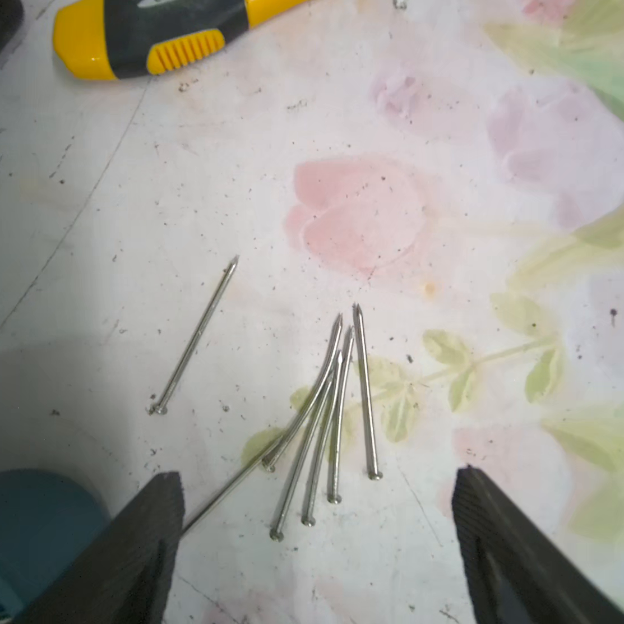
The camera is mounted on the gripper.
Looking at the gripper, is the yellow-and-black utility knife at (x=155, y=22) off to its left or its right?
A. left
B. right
A

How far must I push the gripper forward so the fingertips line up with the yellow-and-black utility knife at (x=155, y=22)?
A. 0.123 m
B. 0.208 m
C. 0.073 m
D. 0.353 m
A

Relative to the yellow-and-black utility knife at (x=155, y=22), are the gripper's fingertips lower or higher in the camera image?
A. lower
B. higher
A

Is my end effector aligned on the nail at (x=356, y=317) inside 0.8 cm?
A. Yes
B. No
B

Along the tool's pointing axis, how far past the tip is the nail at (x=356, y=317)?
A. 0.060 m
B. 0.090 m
B

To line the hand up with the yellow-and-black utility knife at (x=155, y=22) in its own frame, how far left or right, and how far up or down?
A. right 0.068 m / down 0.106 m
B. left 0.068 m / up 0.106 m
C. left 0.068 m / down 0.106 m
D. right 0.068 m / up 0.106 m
B

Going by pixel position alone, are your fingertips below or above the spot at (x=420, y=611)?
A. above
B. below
A

